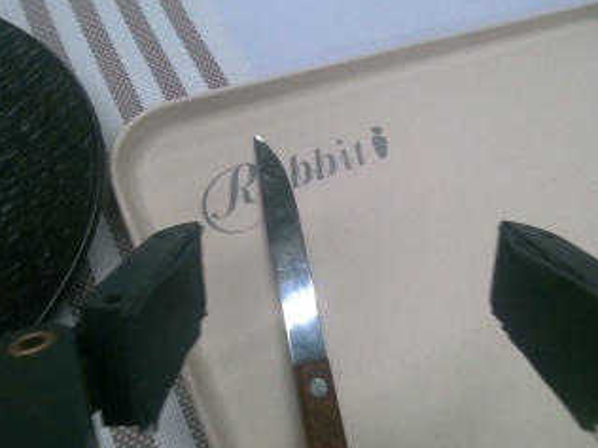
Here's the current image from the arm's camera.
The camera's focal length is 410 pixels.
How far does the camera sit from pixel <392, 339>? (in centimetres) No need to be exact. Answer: 17
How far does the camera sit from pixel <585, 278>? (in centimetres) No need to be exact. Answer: 7
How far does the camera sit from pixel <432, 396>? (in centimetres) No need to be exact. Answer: 16
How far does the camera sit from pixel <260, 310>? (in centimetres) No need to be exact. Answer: 16
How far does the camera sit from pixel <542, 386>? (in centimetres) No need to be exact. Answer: 17
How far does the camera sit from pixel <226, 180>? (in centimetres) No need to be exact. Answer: 19
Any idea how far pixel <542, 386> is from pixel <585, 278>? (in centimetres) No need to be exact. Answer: 12
